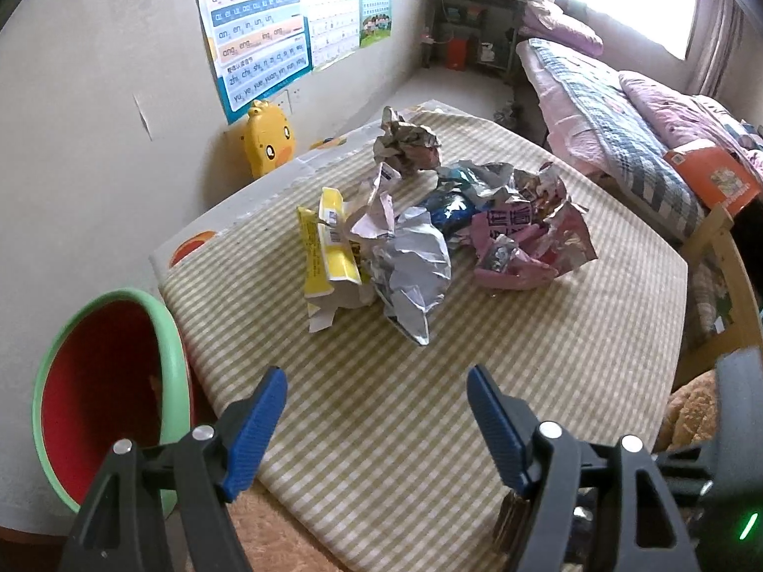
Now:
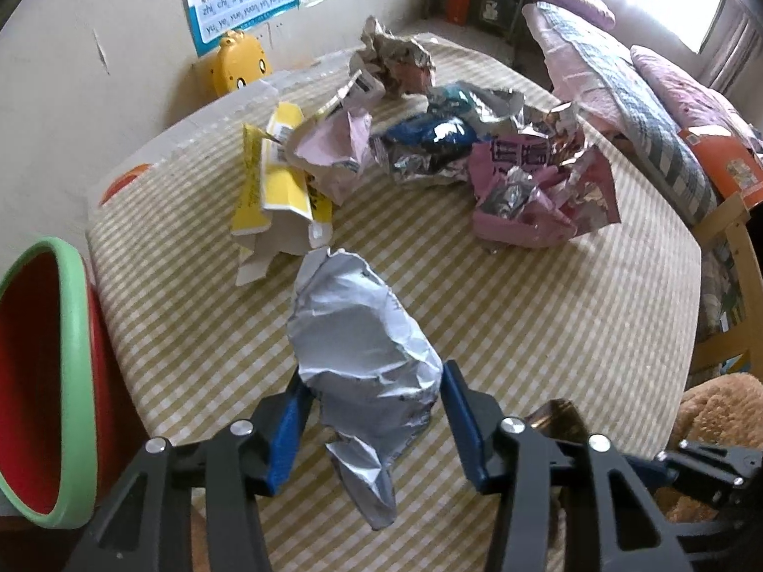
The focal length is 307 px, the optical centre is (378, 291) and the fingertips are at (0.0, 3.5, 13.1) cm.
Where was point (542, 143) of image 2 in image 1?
[525, 207]
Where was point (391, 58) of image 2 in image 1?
[405, 143]
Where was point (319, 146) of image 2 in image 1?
[365, 224]
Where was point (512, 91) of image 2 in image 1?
[503, 162]
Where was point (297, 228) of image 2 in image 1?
[351, 291]
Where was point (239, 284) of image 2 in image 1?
[312, 331]
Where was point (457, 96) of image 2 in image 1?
[459, 176]
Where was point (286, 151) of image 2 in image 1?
[339, 235]
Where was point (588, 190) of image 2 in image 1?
[567, 237]
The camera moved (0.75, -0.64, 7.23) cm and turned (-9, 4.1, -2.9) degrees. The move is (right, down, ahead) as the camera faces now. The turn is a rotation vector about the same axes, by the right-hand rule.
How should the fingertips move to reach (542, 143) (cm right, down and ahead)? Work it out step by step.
Same point in image 1: (525, 207)
Lens distortion: too large to triangulate
Estimated depth ≈ 17.4 cm
Right of the camera ≈ 11.4 cm
Down from the camera ≈ -10.3 cm
Offset = (right, down, depth) - fingertips = (11.4, -10.3, 17.4) - (0.0, 3.5, 13.1) = (11.4, -13.8, 4.3) cm
Between the fingers? no
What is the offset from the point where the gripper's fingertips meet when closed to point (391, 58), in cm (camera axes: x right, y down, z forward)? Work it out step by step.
Same point in image 1: (405, 143)
Lens distortion: too large to triangulate
Estimated depth ≈ 21.4 cm
Right of the camera ≈ 1.1 cm
Down from the camera ≈ -20.5 cm
Offset = (right, down, depth) - fingertips = (1.1, -20.5, 21.4) - (0.0, 3.5, 13.1) = (1.1, -24.0, 8.3) cm
Between the fingers? no
